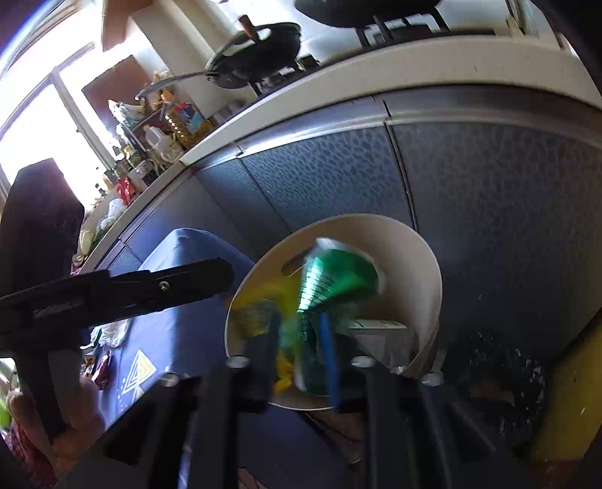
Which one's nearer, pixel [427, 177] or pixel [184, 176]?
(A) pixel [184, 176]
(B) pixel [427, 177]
B
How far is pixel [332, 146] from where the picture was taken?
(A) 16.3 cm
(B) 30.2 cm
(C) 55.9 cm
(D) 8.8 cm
B
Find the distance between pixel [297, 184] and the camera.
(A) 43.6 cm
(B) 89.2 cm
A
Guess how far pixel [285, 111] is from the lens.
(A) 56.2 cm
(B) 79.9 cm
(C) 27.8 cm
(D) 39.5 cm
C
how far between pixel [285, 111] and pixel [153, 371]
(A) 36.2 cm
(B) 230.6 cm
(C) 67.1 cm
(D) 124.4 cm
A
